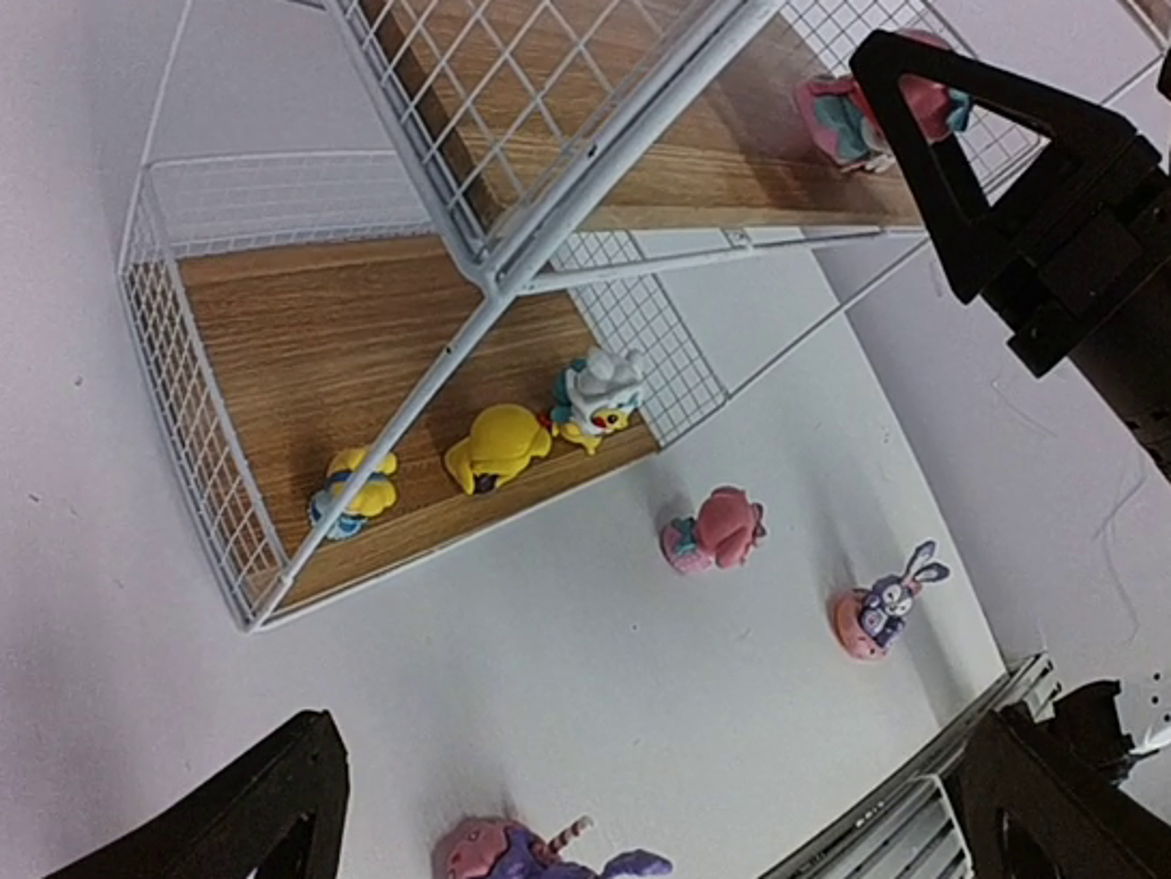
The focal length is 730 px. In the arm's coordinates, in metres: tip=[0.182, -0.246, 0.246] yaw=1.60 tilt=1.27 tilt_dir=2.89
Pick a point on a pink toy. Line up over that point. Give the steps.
Pink toy: at (839, 119)
Spot straight below the gripper: (261, 818)
Error right in the picture: about 0.048 m
Error up in the picture: about 0.191 m
Picture right, in the arm's axes = (cos(yaw), sin(yaw)) = (cos(1.60), sin(1.60)) = (-0.029, 1.000)
Picture up, in the arm's axes = (-sin(yaw), cos(yaw)) = (-1.000, -0.029)
Move = error right * picture right + error up * picture up = 0.048 * (-0.029, 1.000) + 0.191 * (-1.000, -0.029) = (-0.192, 0.042) m
New position = tip + move = (0.182, -0.246) + (-0.192, 0.042) = (-0.010, -0.204) m
Distance to move = sqrt((-0.192)^2 + 0.042^2) = 0.197 m
Already lined up (within 0.02 m)? 0.197 >= 0.02, so no
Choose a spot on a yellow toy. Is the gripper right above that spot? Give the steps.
Yellow toy: at (510, 437)
Spot straight below the gripper: (261, 818)
Error right in the picture: about 0.060 m
Error up in the picture: about 0.191 m
Picture right, in the arm's axes = (cos(yaw), sin(yaw)) = (cos(1.60), sin(1.60)) = (-0.029, 1.000)
Picture up, in the arm's axes = (-sin(yaw), cos(yaw)) = (-1.000, -0.029)
Move = error right * picture right + error up * picture up = 0.060 * (-0.029, 1.000) + 0.191 * (-1.000, -0.029) = (-0.193, 0.054) m
New position = tip + move = (0.182, -0.246) + (-0.193, 0.054) = (-0.011, -0.192) m
Distance to move = sqrt((-0.193)^2 + 0.054^2) = 0.200 m
Lined up (within 0.02 m)? 0.200 >= 0.02, so no
